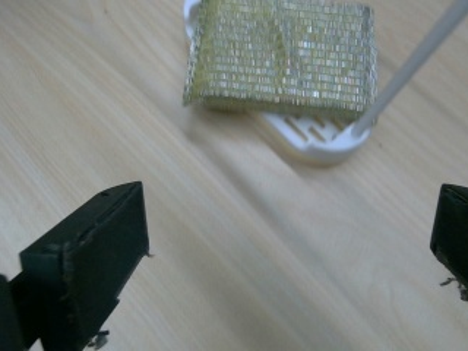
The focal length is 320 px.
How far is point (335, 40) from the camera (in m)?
0.216
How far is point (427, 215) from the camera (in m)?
0.222
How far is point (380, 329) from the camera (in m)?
0.190
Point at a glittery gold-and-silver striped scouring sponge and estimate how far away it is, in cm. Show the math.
Pixel: (282, 54)
Opposite edges: (192, 47), (374, 63)
Apparent span = √((374 − 192)² + (63 − 47)²) = 183 px
Physical span ≈ 12.3 cm
Depth = focal length × physical span ÷ apparent span = 320 × 12.3 ÷ 183 = 21.5 cm
